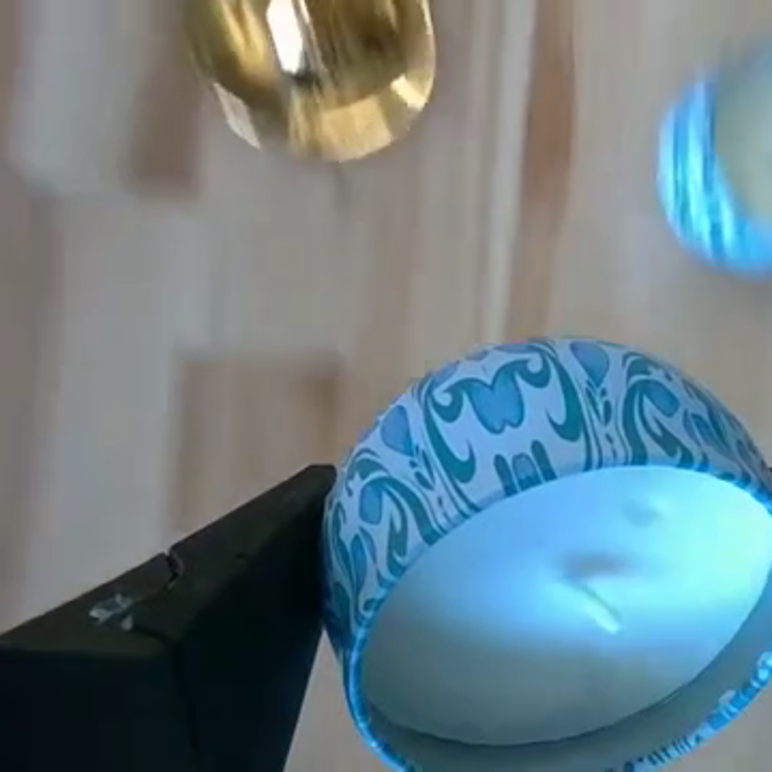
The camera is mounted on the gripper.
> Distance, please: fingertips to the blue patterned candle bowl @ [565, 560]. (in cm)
Roughly 2.0 centimeters
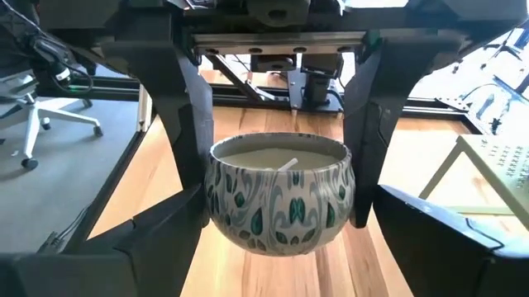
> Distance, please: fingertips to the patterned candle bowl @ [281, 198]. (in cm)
Roughly 2.4 centimeters
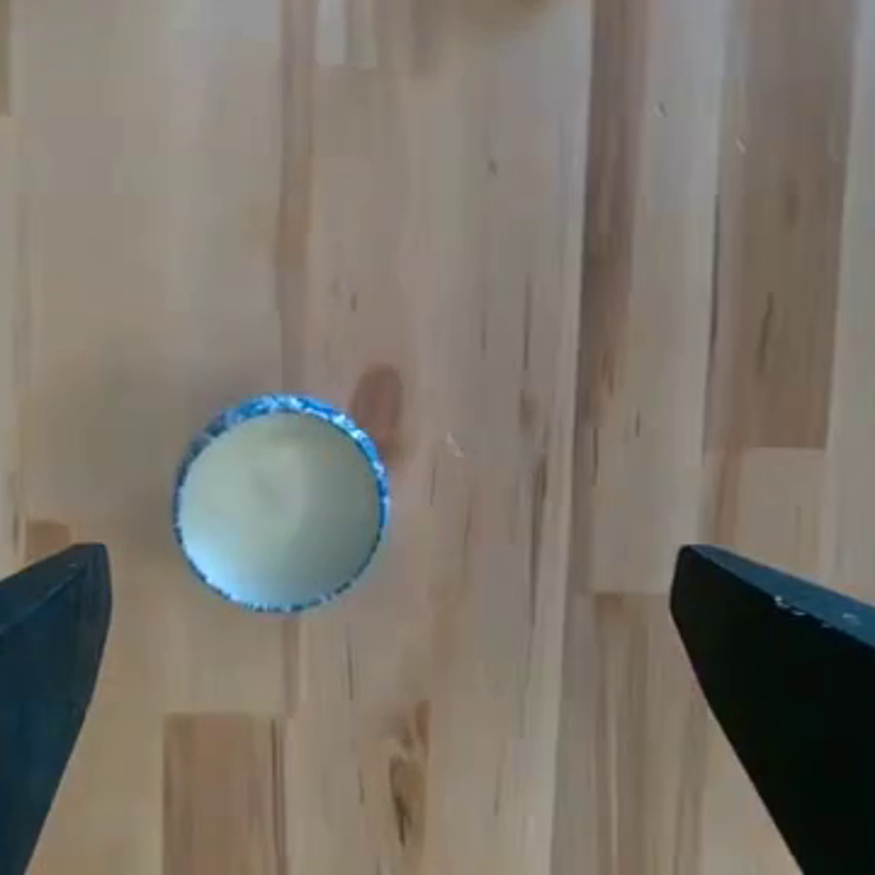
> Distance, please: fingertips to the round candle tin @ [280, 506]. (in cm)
Roughly 12.1 centimeters
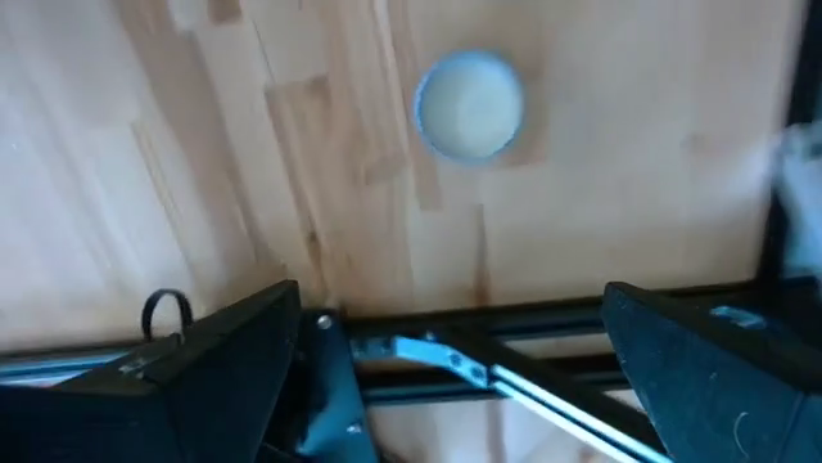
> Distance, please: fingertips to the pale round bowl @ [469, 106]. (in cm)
Roughly 15.9 centimeters
